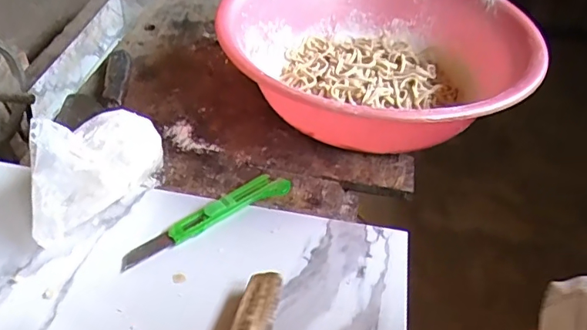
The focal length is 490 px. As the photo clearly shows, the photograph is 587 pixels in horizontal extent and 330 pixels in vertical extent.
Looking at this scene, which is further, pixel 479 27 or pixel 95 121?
pixel 479 27

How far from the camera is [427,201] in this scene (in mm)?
1553

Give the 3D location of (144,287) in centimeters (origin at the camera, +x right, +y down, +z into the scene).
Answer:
(-13.9, 11.5, 46.0)

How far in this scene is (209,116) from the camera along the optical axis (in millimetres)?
668

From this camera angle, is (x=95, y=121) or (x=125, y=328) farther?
(x=95, y=121)

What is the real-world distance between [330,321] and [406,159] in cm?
24.9

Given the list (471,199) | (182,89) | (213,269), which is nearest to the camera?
(213,269)

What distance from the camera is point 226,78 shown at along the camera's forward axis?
711 mm

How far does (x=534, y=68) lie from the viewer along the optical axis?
58.4 cm

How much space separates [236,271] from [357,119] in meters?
0.194

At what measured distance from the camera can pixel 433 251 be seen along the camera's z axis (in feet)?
5.024

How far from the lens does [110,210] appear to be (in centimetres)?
52.8

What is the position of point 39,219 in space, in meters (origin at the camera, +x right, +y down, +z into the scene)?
(-0.234, 0.050, 0.456)

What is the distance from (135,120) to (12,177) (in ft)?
0.506

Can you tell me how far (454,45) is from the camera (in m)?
0.765

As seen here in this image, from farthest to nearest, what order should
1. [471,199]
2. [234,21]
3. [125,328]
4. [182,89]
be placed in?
[471,199] > [182,89] > [234,21] > [125,328]

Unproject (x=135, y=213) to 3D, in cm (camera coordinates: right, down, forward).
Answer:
(-16.9, 5.2, 52.9)

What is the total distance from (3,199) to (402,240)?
430mm

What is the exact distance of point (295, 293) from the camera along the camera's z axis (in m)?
0.470

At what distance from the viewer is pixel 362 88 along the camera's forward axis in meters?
0.681

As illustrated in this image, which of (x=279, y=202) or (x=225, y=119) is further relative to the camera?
(x=225, y=119)

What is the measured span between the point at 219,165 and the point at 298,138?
4.29 inches

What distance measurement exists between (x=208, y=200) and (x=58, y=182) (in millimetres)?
153
